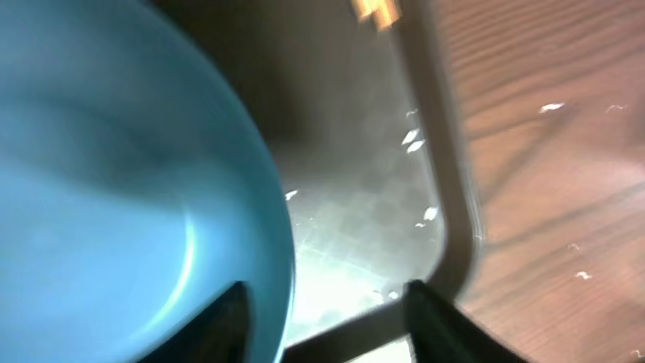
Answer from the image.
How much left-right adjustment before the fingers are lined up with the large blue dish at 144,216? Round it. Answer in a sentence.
Seen from the wrist camera, the large blue dish at 144,216 is offset from the fingertips by 7 centimeters left.
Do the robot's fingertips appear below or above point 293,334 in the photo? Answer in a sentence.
The robot's fingertips appear above point 293,334 in the photo.
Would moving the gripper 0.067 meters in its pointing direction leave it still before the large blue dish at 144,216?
no
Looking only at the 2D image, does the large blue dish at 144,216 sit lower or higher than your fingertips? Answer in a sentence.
The large blue dish at 144,216 is higher in the 2D image.
